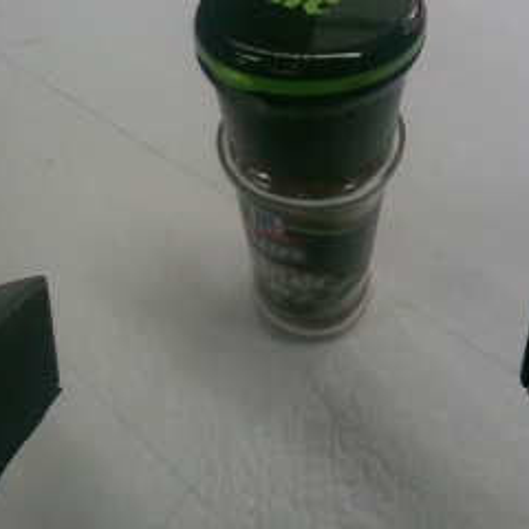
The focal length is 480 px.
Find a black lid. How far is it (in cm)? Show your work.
Location: (278, 47)
Opposite edges: (197, 47), (419, 47)
Size in the image = 419 - 197 = 222 px
Real size: about 3.7 cm
Depth = focal length * real size / size in the image = 480 * 3.7 / 222 = 8.0 cm
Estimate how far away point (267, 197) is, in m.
0.103
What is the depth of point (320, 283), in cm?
13.2
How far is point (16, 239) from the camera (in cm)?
20.5
